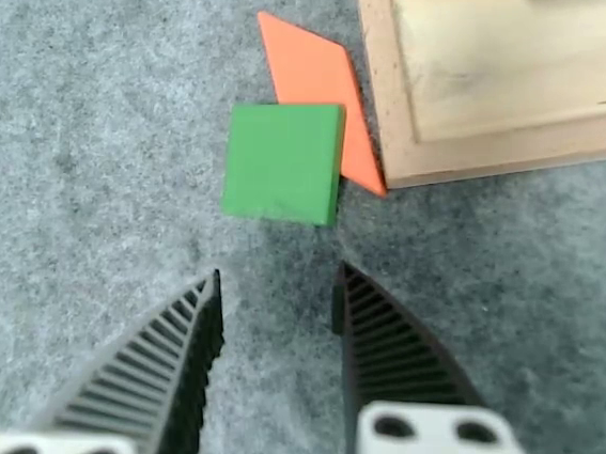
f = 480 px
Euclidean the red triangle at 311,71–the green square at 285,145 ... 2.8cm.
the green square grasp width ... 3.4cm.
